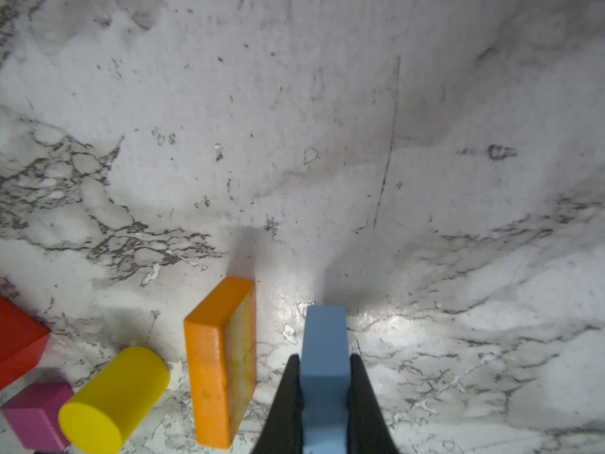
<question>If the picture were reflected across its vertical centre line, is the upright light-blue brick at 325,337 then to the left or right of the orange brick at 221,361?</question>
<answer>left</answer>
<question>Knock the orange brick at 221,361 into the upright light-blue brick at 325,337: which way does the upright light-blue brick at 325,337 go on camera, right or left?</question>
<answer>right</answer>
